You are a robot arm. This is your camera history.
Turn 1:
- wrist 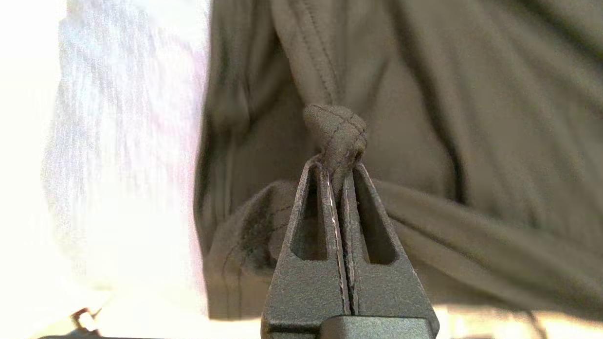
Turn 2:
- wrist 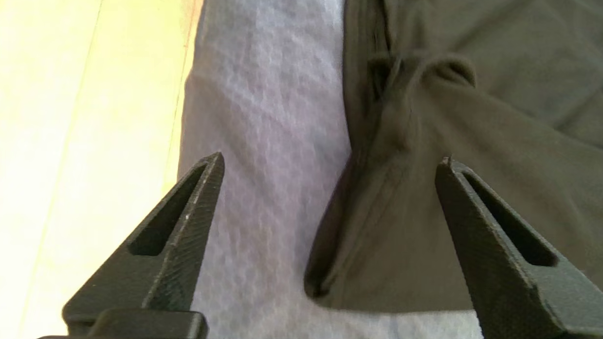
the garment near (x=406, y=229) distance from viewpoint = 191 millimeters
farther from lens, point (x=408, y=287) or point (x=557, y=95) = Point (x=557, y=95)
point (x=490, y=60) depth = 236 millimeters
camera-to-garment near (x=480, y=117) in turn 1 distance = 179 millimeters
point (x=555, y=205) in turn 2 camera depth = 220 millimeters
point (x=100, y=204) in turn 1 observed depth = 191 millimeters
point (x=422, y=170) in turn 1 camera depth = 180 millimeters
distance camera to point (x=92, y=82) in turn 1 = 189 millimeters
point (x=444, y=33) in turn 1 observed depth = 173 millimeters
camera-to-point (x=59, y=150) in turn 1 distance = 195 millimeters
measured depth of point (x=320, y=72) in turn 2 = 203 millimeters
